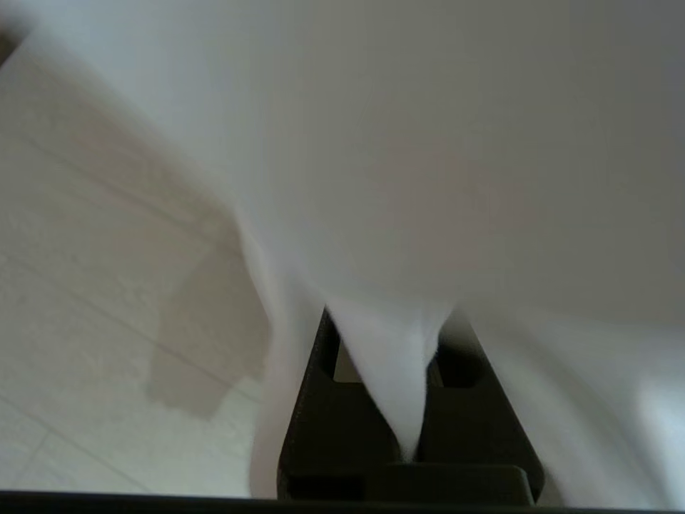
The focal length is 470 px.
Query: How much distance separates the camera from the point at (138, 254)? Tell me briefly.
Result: Depth: 79.9 centimeters.
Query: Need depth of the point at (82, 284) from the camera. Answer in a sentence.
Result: The depth is 78.2 centimeters.
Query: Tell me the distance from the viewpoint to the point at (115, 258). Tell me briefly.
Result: Roughly 79.8 centimeters.
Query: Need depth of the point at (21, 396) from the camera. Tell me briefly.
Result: Somewhere near 76.6 centimeters.
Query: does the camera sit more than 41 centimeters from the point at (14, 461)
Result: Yes
